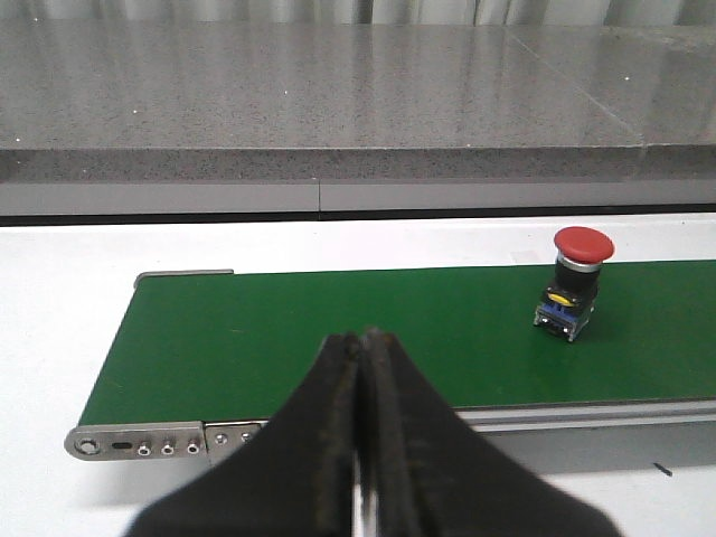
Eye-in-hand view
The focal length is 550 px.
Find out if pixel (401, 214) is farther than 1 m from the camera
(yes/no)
no
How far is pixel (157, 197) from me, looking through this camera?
The depth is 0.637 m.
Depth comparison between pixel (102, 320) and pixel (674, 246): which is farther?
Pixel (674, 246) is farther.
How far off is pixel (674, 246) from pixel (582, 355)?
approx 0.326 m
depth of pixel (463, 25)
Roughly 1.154 m from the viewpoint.
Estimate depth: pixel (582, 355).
About 0.385 m.
